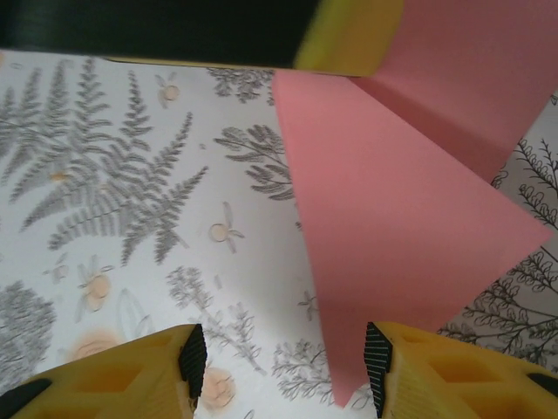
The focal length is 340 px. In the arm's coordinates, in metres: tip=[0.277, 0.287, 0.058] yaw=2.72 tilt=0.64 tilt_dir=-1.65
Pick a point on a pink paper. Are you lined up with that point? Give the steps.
Pink paper: at (410, 235)
Where the gripper would land if lowered straight down: (312, 315)
Offset right in the image ≈ 0.039 m
Offset up in the image ≈ 0.030 m
Image right, in the arm's axes = (cos(yaw), sin(yaw)) = (cos(2.72), sin(2.72)) = (-0.912, 0.409)
Image up, in the arm's axes = (-sin(yaw), cos(yaw)) = (-0.409, -0.912)
Move = offset right × image right + offset up × image up = 0.039 × (-0.912, 0.409) + 0.030 × (-0.409, -0.912) = (-0.048, -0.011) m
New position = tip + move = (0.277, 0.287) + (-0.048, -0.011) = (0.229, 0.276) m
Distance to move = √((-0.048)² + (-0.011)²) = 0.049 m
Lined up (within 0.02 m)? 0.049 ≥ 0.02, so no
